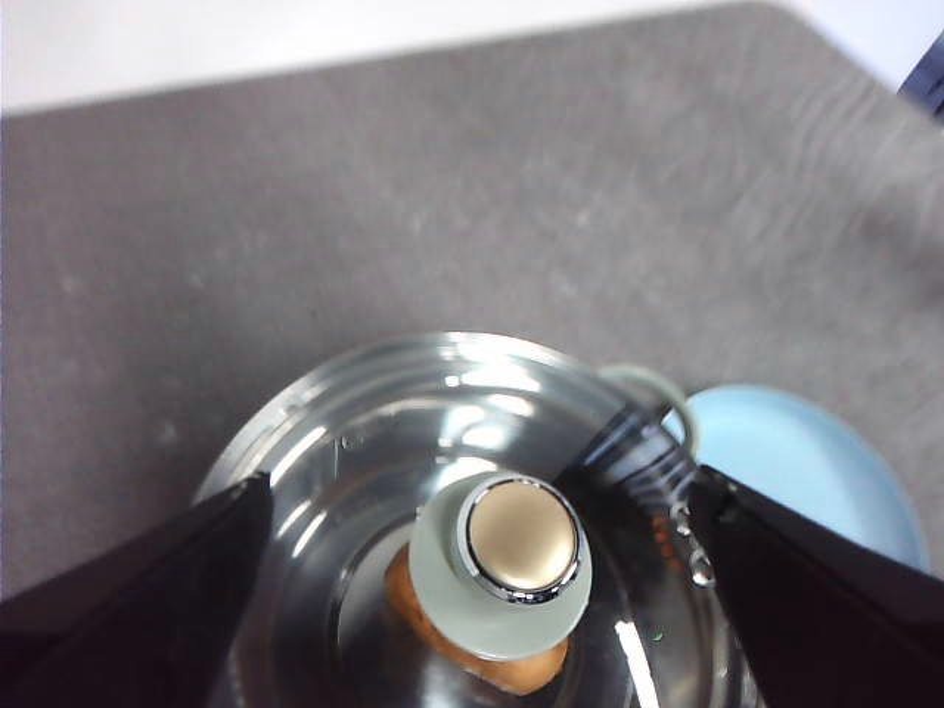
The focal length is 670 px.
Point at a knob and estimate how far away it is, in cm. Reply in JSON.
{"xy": [502, 568], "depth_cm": 23.2}
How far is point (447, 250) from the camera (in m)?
0.57
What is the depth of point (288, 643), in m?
0.30
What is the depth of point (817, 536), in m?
0.10
